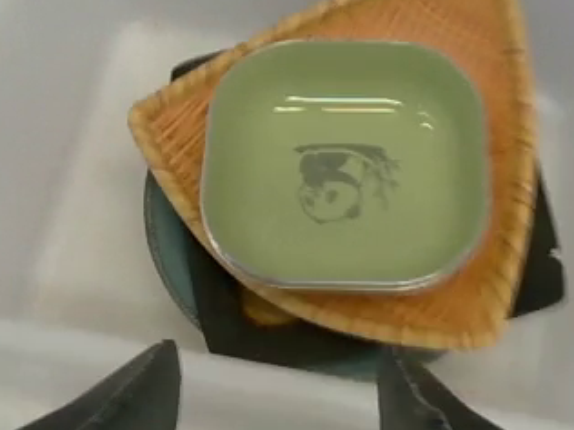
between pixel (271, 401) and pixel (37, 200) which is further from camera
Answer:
pixel (37, 200)
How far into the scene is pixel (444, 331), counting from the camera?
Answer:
341 mm
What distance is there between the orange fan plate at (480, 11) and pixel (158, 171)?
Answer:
197 mm
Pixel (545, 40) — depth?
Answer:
469 mm
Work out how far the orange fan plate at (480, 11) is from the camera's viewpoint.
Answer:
402 mm
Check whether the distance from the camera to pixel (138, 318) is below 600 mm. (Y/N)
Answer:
Y
